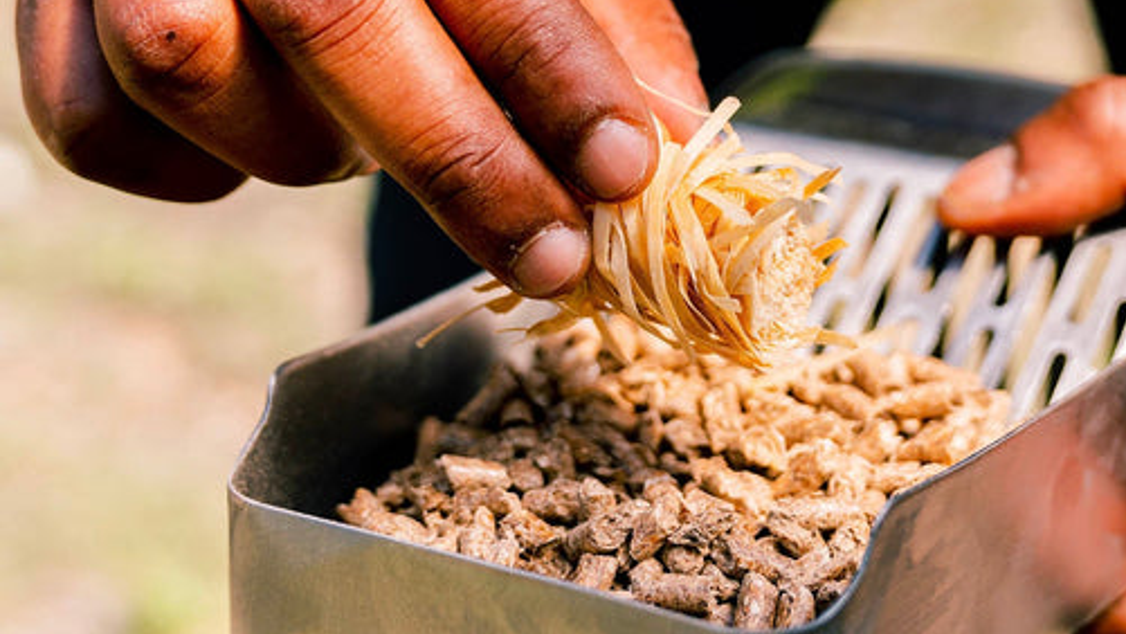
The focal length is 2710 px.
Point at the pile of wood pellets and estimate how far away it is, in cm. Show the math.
Pixel: (682, 468)
Endpoints: (340, 509), (1005, 423)
Span in the image = sqrt((1005 - 340)**2 + (509 - 423)**2) = 671 px
Physical span ~ 11.2 cm
Depth = focal length * physical span / span in the image = 2710 * 11.2 / 671 = 45.2 cm
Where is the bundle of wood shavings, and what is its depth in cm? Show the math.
Pixel: (709, 250)
Endpoints: (502, 313), (834, 174)
Span in the image = sqrt((834 - 502)**2 + (313 - 174)**2) = 360 px
Physical span ~ 6.0 cm
Depth = focal length * physical span / span in the image = 2710 * 6.0 / 360 = 45.2 cm
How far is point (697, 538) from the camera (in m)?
0.426
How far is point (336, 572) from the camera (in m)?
0.399
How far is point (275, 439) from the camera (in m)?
0.430
